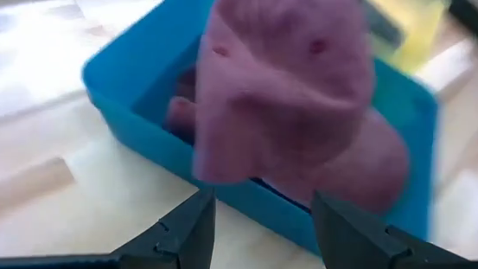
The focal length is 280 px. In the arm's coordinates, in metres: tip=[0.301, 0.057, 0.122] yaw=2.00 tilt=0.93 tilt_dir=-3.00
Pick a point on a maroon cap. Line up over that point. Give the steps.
Maroon cap: at (291, 97)
Spot straight below the gripper: (199, 254)
Offset right in the image: about 0.018 m
Offset up in the image: about 0.061 m
Image right, in the arm's axes = (cos(yaw), sin(yaw)) = (cos(2.00), sin(2.00)) = (-0.416, 0.909)
Image up, in the arm's axes = (-sin(yaw), cos(yaw)) = (-0.909, -0.416)
Move = offset right * image right + offset up * image up = 0.018 * (-0.416, 0.909) + 0.061 * (-0.909, -0.416) = (-0.063, -0.009) m
New position = tip + move = (0.301, 0.057) + (-0.063, -0.009) = (0.238, 0.048) m
Distance to move = sqrt((-0.063)^2 + (-0.009)^2) = 0.064 m
Lined up before the move (within 0.02 m)? 0.064 >= 0.02, so no
